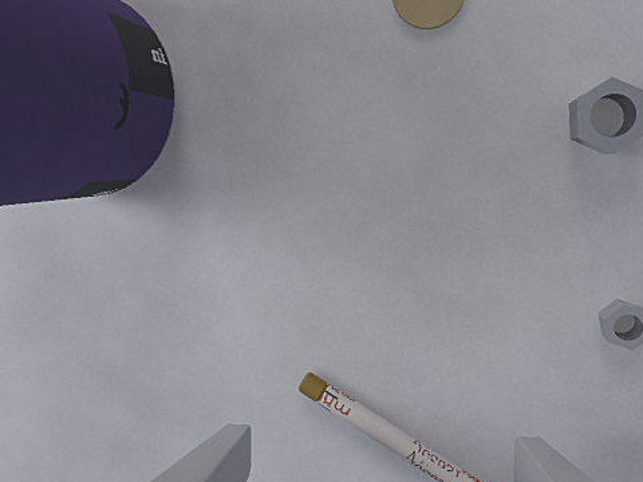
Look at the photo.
- Which is at a greater distance from the camera, the nut at [634, 334] or the can at [38, 79]? Answer in a sentence.
- Between the can at [38, 79] and the nut at [634, 334], the one that lies farther from the camera is the nut.
- What is the distance between the camera and the pen at [403, 445], in millimeters? Answer in a sentence.
- The estimated depth of the pen at [403, 445] from the camera is 166 mm.
- Give the depth of the spot at pixel [166, 439] relative to the camera. Give it in millimeters. Answer in a sentence.
- The spot at pixel [166, 439] is at a depth of 200 mm.
- I need to know which of the spot at pixel [109, 399] and the spot at pixel [560, 366] is farther from the camera. Answer in a sentence.
- Comparing the spot at pixel [560, 366] and the spot at pixel [109, 399], the more distant object is the spot at pixel [109, 399].
- I need the actual distance from the can at [38, 79] to the pen at [403, 445], not the on-screen one. Give it in millimeters. Answer in a sentence.
- The actual distance between the can at [38, 79] and the pen at [403, 445] is close to 153 mm.
- Say which is more distant from the camera: the spot at pixel [324, 26] or the spot at pixel [15, 368]. Answer in a sentence.
- Out of the spot at pixel [324, 26] and the spot at pixel [15, 368], the one further from the camera is the spot at pixel [15, 368].
